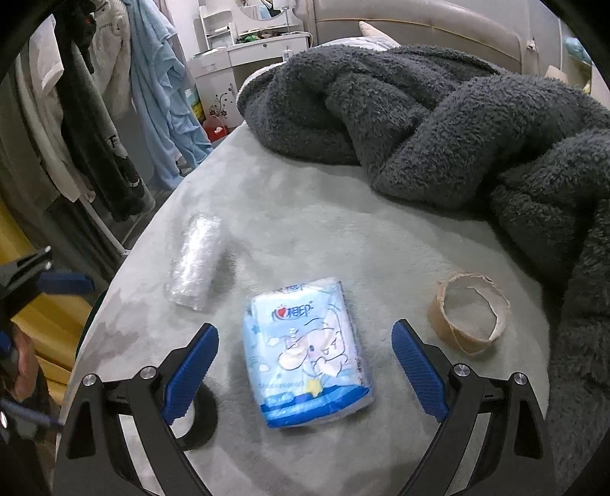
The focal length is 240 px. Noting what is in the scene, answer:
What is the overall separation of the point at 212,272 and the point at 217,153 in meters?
0.257

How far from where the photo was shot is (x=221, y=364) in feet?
0.397

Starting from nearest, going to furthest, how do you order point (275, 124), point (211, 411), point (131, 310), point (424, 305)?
1. point (211, 411)
2. point (424, 305)
3. point (131, 310)
4. point (275, 124)

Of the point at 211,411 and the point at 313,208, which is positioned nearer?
the point at 211,411

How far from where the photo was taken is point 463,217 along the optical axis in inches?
6.89

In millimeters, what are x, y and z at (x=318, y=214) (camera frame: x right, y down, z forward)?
(11, -35, 192)

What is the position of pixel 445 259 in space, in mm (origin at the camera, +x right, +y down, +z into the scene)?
(104, 1, 149)

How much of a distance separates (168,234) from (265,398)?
0.185m

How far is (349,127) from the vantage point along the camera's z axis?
0.187 metres

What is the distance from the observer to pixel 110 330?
141mm

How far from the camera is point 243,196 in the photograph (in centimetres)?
22.2

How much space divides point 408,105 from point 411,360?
207 mm

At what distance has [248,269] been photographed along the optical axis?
0.163m

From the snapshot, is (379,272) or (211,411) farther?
(379,272)

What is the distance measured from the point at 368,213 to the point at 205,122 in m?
1.624

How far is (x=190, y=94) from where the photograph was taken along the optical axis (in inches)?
43.22

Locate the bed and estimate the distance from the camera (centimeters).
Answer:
(343, 229), 17.8 centimeters

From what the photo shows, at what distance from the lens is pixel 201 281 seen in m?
0.139
